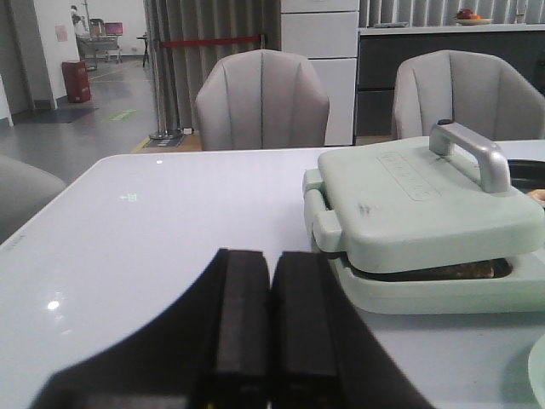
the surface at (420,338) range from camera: 0.370 m
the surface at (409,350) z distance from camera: 0.357 m
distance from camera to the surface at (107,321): 0.408 m
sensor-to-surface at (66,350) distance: 0.373 m
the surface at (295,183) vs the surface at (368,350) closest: the surface at (368,350)
